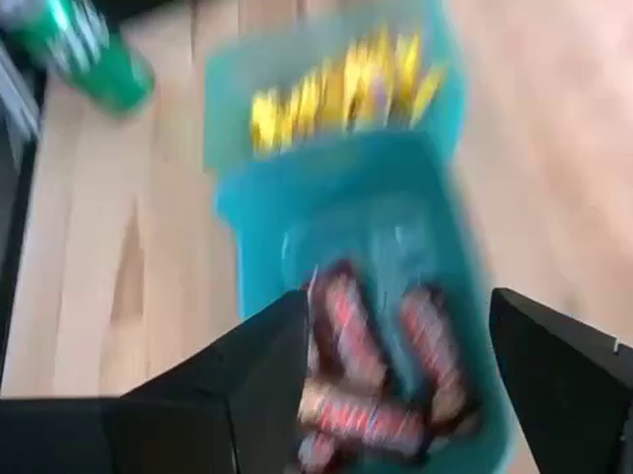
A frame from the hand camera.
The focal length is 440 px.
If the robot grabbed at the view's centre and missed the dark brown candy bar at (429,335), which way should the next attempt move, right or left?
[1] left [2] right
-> 2
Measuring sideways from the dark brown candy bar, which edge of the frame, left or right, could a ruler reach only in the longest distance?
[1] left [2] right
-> 1
